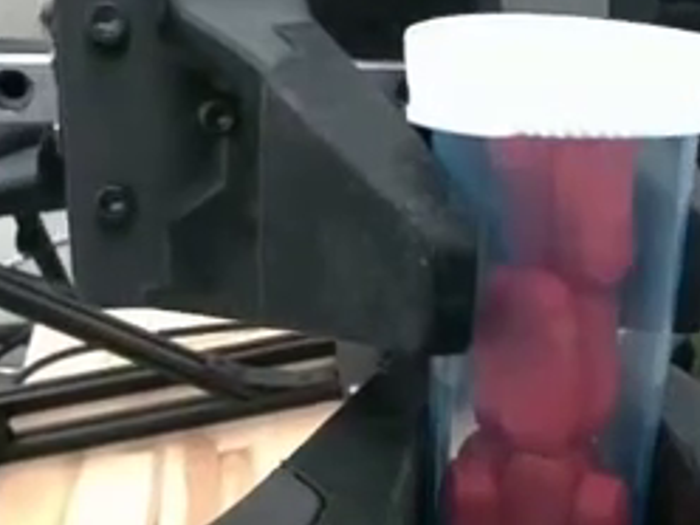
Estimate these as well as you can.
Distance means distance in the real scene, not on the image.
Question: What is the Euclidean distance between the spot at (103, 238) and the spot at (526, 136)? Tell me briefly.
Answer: Roughly 7.8 cm.

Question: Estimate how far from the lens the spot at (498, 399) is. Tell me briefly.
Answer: The depth is 8.1 cm.

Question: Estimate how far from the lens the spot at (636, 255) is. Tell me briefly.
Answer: Maybe 7.6 cm.

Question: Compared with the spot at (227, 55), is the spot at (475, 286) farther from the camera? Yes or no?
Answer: No

